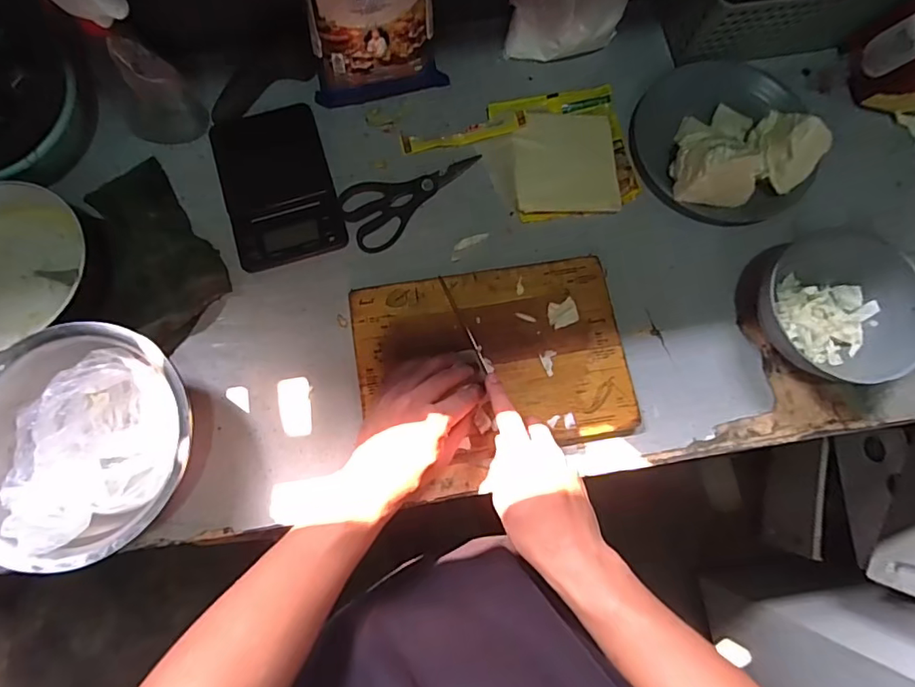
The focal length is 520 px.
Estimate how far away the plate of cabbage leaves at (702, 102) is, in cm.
63.0
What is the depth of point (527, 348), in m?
0.579
